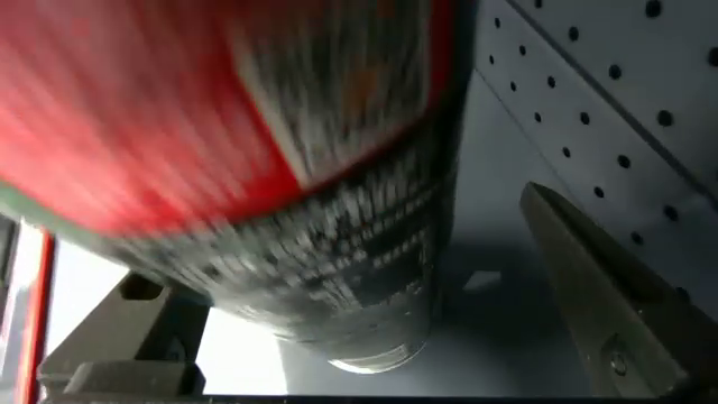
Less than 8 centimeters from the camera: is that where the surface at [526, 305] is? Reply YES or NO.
NO
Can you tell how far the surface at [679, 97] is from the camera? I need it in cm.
11.7 centimeters
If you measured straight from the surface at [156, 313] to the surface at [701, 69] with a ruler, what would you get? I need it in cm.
15.8 centimeters
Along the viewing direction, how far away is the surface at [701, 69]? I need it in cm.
10.7 centimeters
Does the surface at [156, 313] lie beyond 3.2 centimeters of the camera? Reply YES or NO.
YES
